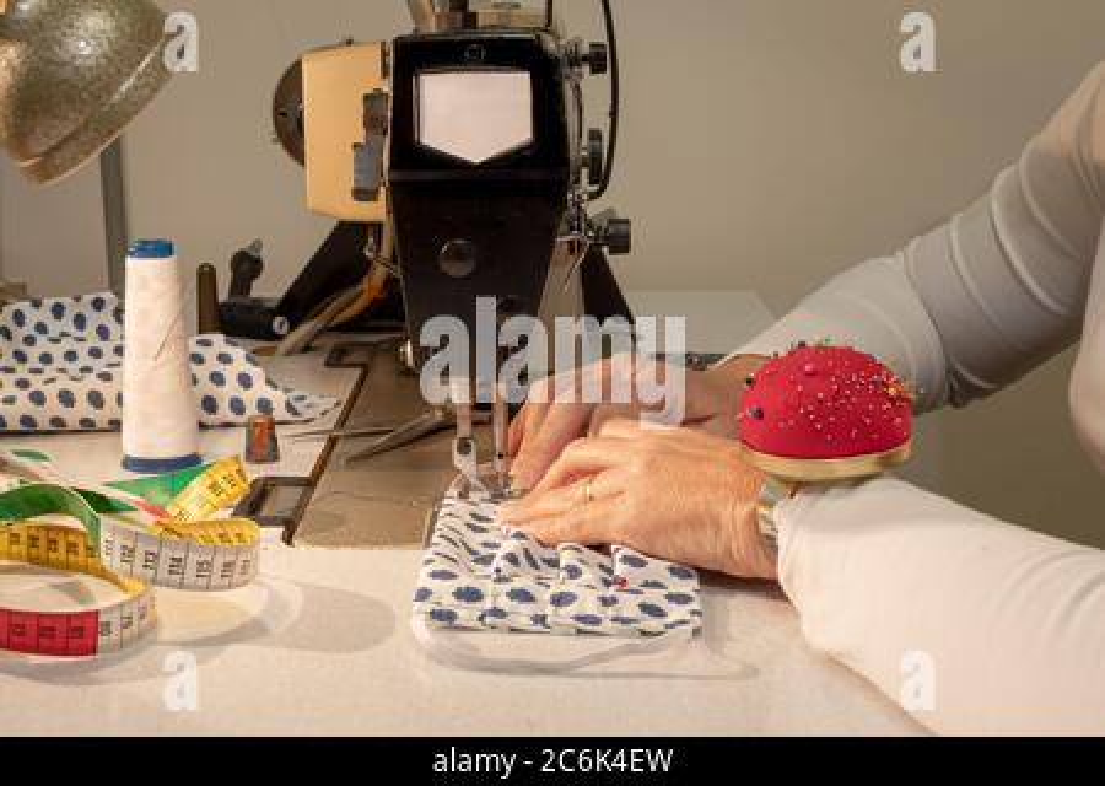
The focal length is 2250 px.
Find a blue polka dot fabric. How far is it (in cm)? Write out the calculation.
Position in the image: (546, 583)
Opposite edges: (423, 563), (701, 607)
Span in the image = sqrt((701 - 423)^2 + (607 - 563)^2) = 281 px
Actual span ≈ 13.9 cm
Distance from the camera = focal length * actual span / span in the image = 2250 * 13.9 / 281 = 111.3 cm
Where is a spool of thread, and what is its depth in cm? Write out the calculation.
Position in the image: (158, 367)
Opposite edges: (151, 241), (160, 470)
Span in the image = sqrt((160 - 151)^2 + (470 - 241)^2) = 229 px
Actual span ≈ 13.6 cm
Distance from the camera = focal length * actual span / span in the image = 2250 * 13.6 / 229 = 133.6 cm
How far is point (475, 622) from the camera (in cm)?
109.0
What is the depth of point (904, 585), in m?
1.038
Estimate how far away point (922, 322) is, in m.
1.425
